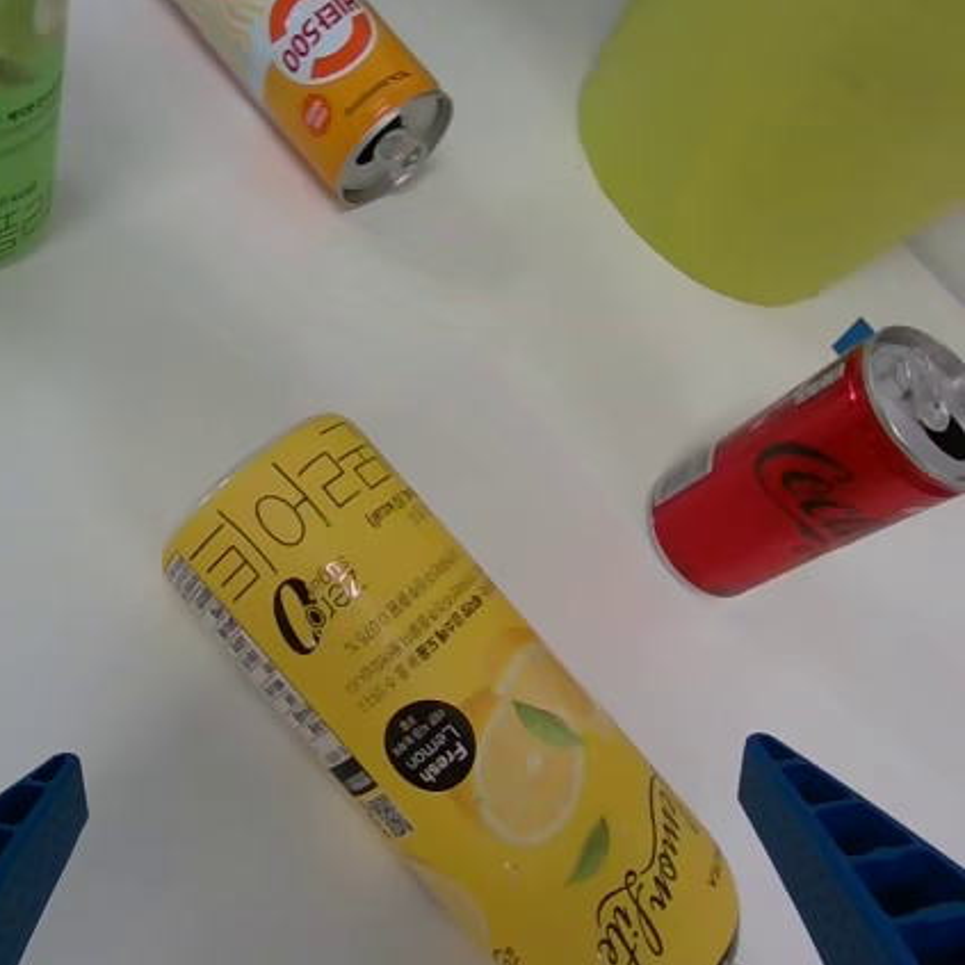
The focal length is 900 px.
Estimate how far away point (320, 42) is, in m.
0.296
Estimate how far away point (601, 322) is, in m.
0.365
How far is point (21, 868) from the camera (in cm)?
11.5
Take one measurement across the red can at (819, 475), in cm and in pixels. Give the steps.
True size ≈ 4.8 cm
Edge pixels: (784, 398), (849, 541)
Apparent size = √((849 − 784)² + (541 − 398)²) = 157 px
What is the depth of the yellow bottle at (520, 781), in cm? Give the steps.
True size ≈ 6.0 cm
Edge pixels: (416, 872), (601, 712)
Apparent size = √((601 − 416)² + (872 − 712)²) = 245 px
Distance = focal length × true size ÷ apparent size = 900 × 6.0 ÷ 245 = 22.0 cm
